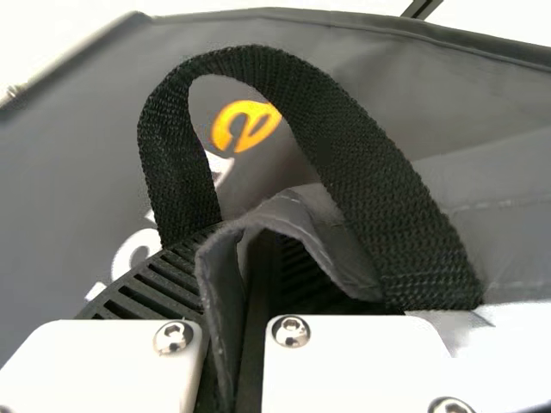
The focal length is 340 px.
[request] What's the depth to the surface at [448, 17]?
A. 0.809 m
B. 0.554 m
C. 0.259 m
D. 0.379 m
[reply] D. 0.379 m
